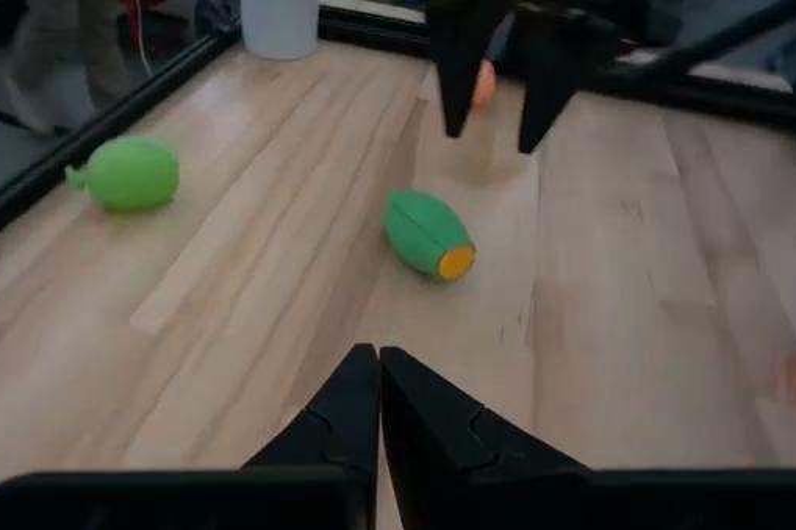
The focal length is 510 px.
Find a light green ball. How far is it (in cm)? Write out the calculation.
Pixel: (130, 179)
Edge pixels: (66, 174), (179, 174)
Apparent span = 179 - 66 = 113 px
Actual span ~ 8.5 cm
Distance from the camera = focal length * actual span / apparent span = 510 * 8.5 / 113 = 38.4 cm
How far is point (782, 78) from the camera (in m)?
0.652
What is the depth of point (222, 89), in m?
0.554
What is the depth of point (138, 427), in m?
0.273
